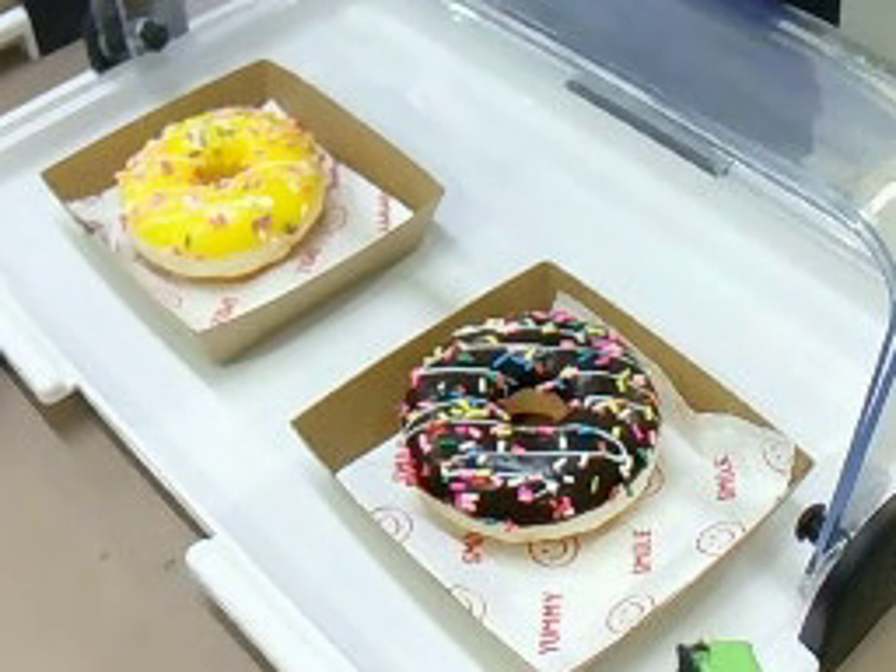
**Give your best guess for how wide the sprinkled chocolate donut at (x=533, y=411) is. I need it in inches.**
3.5 inches

**More than 6 inches wide: is that true of the yellow donut at (x=222, y=197)? Reply YES or NO.**
NO

**need distance the yellow donut at (x=222, y=197) to the sprinkled chocolate donut at (x=533, y=411)
I need it in inches.**
7.0 inches

**How far away from the viewer does the yellow donut at (x=222, y=197) sit (inches)?**
21.2 inches

